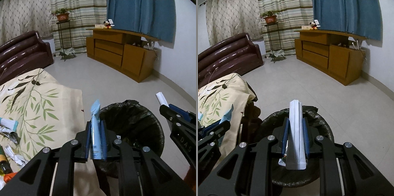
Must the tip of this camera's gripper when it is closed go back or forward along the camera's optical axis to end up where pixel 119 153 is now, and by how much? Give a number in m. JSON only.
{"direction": "back", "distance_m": 0.066}

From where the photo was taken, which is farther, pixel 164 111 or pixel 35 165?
pixel 164 111

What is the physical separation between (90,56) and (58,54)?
0.956 metres

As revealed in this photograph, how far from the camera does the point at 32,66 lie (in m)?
1.411

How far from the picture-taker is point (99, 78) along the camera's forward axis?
130.5cm

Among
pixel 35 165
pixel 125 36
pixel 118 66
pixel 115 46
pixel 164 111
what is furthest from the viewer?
pixel 118 66

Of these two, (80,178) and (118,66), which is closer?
(80,178)

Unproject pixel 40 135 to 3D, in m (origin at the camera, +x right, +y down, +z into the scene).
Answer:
(-0.094, 0.061, 0.120)

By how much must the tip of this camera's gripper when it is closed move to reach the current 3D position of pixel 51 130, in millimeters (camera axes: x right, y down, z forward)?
(-72, 12, 1)

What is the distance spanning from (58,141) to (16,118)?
0.125m

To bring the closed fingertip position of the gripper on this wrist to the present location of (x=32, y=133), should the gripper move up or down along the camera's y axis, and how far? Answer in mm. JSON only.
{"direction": "down", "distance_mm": 21}

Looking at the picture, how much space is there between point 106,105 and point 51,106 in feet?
2.662

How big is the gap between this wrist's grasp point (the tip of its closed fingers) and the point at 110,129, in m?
0.225

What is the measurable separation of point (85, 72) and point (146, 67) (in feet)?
3.061

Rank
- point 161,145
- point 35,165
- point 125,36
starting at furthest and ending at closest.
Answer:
point 125,36 > point 161,145 > point 35,165

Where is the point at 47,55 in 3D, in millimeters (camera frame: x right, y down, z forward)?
(-1055, -915, 1589)

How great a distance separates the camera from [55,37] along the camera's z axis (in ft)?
6.038

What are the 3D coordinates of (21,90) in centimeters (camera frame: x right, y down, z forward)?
(-24.2, -2.5, 21.8)

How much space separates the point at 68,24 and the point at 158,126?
7.730 feet

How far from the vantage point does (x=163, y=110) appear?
0.403ft

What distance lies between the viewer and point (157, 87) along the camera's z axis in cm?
119.1

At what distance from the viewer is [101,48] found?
1.483m

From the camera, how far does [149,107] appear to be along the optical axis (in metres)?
0.924

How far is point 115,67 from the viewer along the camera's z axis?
1462mm

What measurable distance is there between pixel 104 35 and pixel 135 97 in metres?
1.062

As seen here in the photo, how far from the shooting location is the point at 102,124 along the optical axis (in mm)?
106

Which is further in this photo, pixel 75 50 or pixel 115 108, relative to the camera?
pixel 75 50
